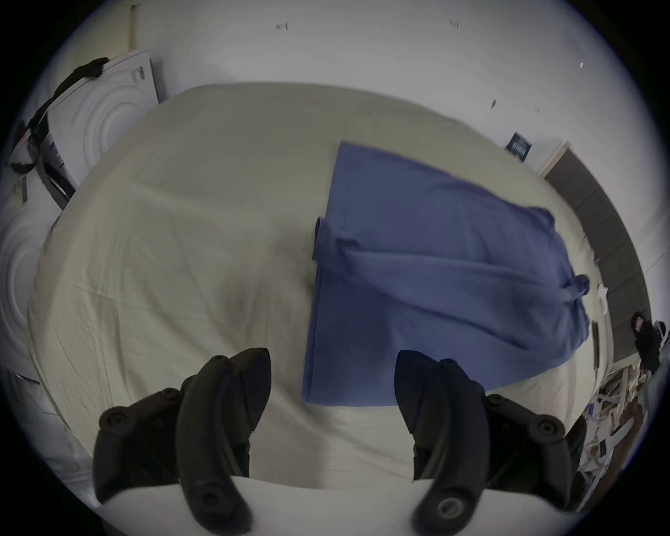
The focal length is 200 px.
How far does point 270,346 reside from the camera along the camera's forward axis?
13.8 centimetres

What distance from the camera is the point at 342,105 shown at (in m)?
0.41

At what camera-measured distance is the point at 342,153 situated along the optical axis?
0.866 feet

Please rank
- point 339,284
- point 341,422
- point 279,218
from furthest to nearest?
point 279,218 > point 339,284 > point 341,422

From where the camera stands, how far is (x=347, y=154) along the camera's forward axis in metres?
0.27

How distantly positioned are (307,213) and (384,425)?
210 mm

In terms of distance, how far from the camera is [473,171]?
0.34m

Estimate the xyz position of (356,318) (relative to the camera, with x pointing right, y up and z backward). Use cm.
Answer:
(1.7, -4.0, -15.7)

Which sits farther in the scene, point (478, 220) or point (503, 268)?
point (478, 220)

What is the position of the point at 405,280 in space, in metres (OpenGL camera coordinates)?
(0.065, -0.011, -0.176)

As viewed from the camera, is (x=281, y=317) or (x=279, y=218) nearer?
(x=281, y=317)

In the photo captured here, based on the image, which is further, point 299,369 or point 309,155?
point 309,155

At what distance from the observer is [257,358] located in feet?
0.30

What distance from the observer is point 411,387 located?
0.275 ft

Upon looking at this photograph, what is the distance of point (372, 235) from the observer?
197 millimetres

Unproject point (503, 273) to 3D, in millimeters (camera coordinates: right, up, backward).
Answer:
(221, -6, -199)

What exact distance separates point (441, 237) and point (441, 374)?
0.18 m

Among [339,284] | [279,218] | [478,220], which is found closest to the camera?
[339,284]

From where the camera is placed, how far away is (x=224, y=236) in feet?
0.57

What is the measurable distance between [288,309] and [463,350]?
6.82 inches

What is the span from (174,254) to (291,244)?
0.12 m

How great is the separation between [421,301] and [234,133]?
0.40 meters

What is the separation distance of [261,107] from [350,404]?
57.8 centimetres
